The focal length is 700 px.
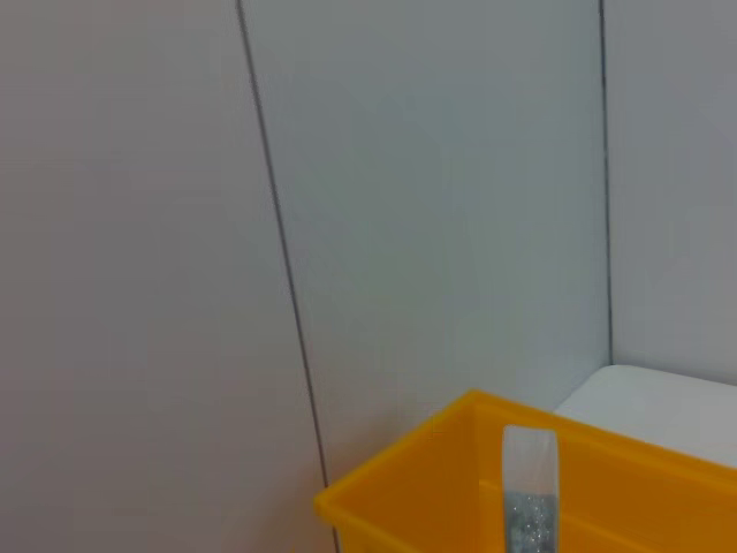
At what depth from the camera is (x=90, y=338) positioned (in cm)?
30.5

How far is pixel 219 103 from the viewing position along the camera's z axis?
34.2 cm

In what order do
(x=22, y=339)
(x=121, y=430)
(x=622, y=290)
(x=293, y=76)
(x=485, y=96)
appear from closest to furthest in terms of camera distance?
(x=22, y=339) < (x=121, y=430) < (x=293, y=76) < (x=485, y=96) < (x=622, y=290)

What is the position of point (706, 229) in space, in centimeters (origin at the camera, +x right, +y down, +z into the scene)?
(30.4, -4.3, 62.3)

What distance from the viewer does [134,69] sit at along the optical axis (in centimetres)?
30.8

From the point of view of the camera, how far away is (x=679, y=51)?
591 mm

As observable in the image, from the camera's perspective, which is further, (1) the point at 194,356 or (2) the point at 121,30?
(1) the point at 194,356

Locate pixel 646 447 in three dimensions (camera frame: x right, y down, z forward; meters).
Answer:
(0.148, 0.087, 0.366)

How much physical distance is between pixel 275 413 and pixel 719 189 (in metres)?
0.441

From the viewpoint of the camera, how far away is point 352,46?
40.6 cm

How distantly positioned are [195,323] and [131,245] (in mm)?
51

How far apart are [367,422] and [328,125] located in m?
0.187

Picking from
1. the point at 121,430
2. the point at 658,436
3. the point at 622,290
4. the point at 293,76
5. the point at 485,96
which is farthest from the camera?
the point at 622,290

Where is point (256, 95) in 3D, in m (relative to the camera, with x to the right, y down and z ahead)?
(-0.053, -0.094, 0.359)

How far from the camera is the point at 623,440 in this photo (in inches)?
14.76

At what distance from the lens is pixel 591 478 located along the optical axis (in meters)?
0.390

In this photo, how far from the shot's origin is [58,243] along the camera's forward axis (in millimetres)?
291

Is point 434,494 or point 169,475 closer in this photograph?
point 169,475

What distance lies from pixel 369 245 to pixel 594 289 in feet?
1.095

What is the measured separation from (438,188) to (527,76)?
0.470 feet

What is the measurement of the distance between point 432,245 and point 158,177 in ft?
0.695

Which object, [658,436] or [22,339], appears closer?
[22,339]

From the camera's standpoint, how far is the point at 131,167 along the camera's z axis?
0.311 meters
